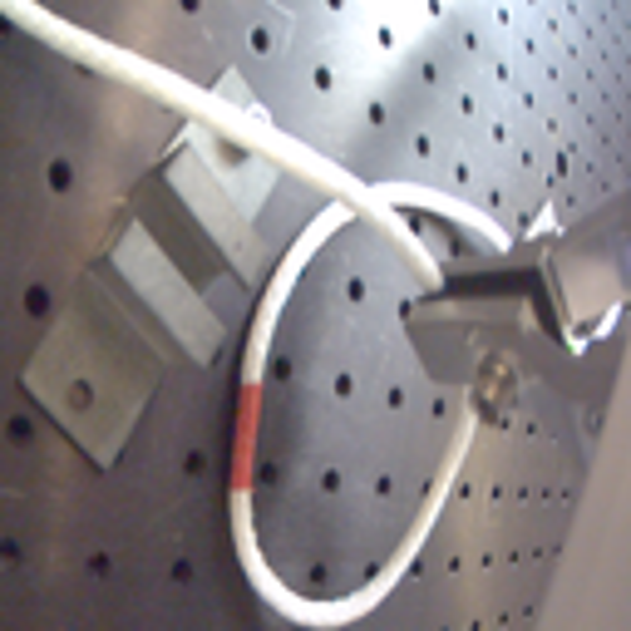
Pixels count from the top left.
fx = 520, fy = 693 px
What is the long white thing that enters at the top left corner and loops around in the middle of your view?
Cable

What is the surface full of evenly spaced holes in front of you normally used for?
It is normally used for mounting parts and fixtures at its holes.

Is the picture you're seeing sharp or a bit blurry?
A bit blurry

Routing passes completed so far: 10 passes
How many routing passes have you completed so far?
I have completed 10 passes so far.

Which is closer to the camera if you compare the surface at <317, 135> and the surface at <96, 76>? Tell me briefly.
The surface at <96, 76> is nearer.

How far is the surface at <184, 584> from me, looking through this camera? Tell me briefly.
5.4 in from the camera.

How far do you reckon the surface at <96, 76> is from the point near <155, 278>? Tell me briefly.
1.9 in or so.

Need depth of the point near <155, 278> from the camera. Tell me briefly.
Roughly 4.1 in.

